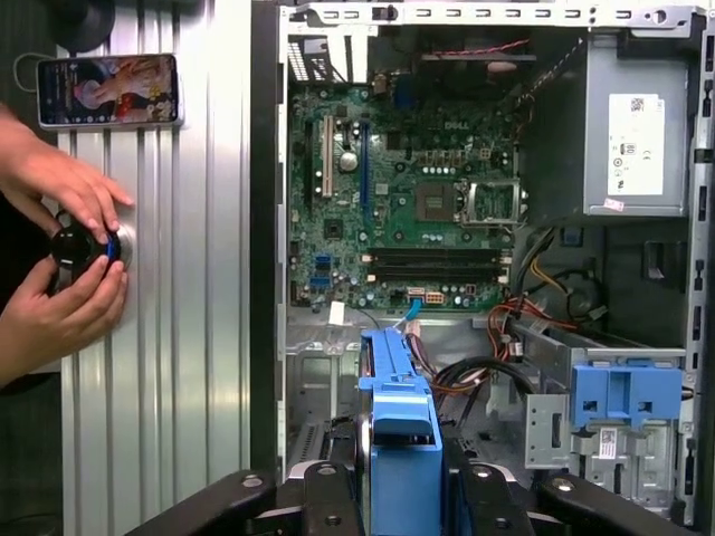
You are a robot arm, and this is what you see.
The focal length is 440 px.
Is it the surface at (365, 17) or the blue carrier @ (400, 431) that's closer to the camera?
The blue carrier @ (400, 431) is closest.

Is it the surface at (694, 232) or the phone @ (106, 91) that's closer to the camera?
The surface at (694, 232) is closest.

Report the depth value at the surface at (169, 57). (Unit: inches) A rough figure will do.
It's about 19 in away.

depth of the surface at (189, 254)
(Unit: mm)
The surface at (189, 254) sits about 510 mm away.

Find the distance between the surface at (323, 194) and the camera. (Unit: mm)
It's roughly 475 mm from the lens.

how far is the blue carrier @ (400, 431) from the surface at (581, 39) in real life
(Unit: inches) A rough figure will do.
roughly 14 in

